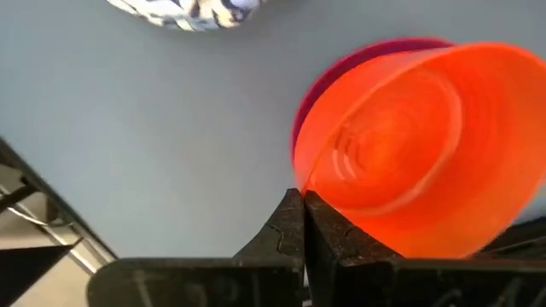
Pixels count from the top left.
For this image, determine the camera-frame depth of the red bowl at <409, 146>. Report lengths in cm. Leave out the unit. 14.3
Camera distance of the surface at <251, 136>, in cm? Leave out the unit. 20.2
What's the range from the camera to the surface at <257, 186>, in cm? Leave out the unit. 21.9
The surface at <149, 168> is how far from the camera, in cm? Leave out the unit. 23.2
